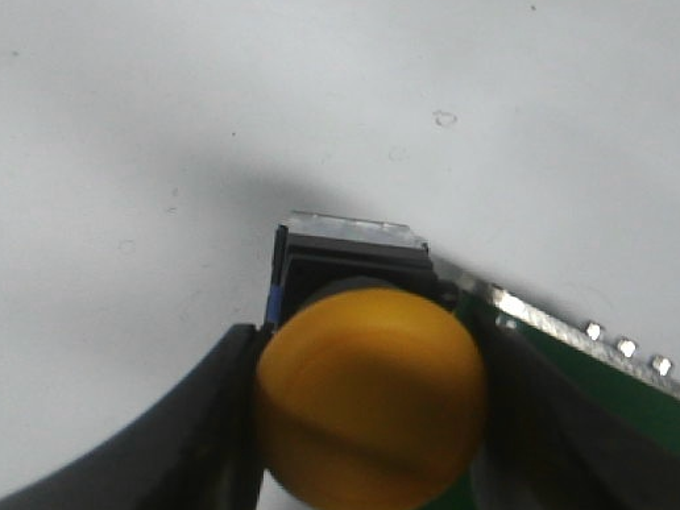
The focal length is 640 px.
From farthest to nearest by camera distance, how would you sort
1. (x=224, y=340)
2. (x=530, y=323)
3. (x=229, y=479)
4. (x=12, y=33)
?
(x=12, y=33) > (x=530, y=323) > (x=224, y=340) > (x=229, y=479)

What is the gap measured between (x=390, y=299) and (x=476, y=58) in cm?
17.1

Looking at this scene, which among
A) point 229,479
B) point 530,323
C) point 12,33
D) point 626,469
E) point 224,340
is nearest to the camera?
point 626,469

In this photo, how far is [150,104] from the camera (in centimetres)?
23.1

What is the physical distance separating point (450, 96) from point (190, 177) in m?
0.103

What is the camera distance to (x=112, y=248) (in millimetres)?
237

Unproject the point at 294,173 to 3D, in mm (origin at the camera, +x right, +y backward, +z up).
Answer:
(-17, -243, 31)

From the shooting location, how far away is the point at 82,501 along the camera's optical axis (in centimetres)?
6.8

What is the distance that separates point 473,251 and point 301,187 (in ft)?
0.244

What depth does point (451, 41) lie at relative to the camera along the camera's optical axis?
0.244 meters

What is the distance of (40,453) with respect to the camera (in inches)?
9.65

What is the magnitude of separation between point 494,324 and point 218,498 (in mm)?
57

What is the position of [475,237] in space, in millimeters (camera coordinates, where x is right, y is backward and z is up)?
(55, -259, 7)

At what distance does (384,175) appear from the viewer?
249 millimetres

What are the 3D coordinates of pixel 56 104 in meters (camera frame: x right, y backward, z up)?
(-0.098, -0.227, 0.052)

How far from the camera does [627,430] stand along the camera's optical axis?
0.276 ft

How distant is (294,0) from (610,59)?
0.130 m

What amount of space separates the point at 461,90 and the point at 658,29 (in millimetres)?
88

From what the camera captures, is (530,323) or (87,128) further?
(87,128)

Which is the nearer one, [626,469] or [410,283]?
[626,469]

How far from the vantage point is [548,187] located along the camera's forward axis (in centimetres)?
26.0

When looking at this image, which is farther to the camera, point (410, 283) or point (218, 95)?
point (218, 95)

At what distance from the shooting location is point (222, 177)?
0.783 feet
